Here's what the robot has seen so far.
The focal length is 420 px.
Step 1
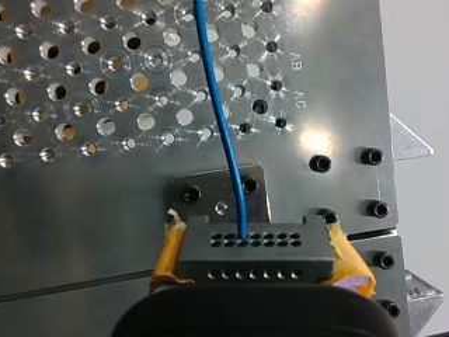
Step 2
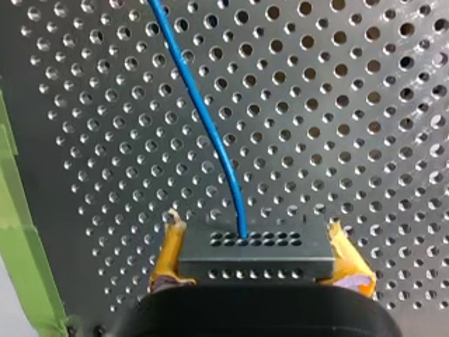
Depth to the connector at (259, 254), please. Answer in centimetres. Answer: Depth: 11.0 cm.
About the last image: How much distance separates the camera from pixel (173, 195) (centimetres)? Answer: Close to 33.1 cm.
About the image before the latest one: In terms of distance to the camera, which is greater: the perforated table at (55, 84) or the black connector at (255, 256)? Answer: The perforated table is the farther one.
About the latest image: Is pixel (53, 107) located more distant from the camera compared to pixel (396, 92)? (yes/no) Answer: yes
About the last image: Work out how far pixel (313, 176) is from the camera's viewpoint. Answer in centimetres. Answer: Depth: 30.3 cm.
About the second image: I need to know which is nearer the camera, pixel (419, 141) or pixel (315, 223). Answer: That would be pixel (315, 223).
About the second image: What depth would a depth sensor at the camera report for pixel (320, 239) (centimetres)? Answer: It's 11.5 cm away.
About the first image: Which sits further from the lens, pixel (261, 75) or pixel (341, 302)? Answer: Pixel (261, 75).
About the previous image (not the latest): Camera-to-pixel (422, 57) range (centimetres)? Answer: 26.7 cm, roughly.
